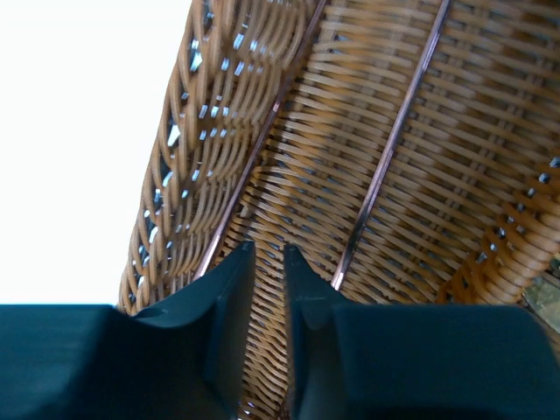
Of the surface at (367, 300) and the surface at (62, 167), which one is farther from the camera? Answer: The surface at (62, 167) sits farther back.
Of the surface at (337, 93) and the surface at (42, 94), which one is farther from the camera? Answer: The surface at (42, 94) sits farther back.
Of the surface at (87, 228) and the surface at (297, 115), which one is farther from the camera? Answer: The surface at (87, 228) sits farther back.
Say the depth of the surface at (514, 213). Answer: I'd say 11.5 cm.
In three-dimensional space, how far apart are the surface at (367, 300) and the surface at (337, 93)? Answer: approx 9.9 cm
